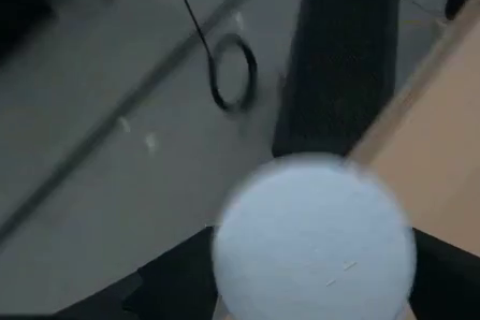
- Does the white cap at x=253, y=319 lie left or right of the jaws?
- left
